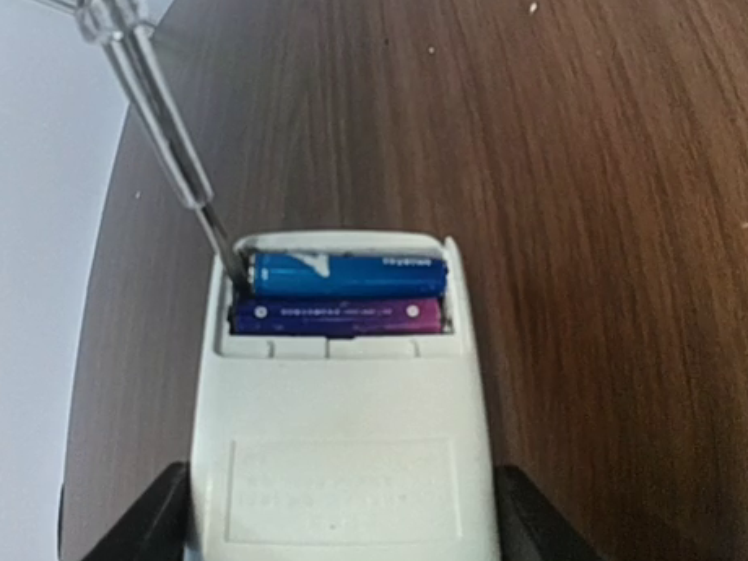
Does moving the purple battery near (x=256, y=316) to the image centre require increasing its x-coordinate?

yes

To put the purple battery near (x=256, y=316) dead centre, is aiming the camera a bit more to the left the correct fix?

yes

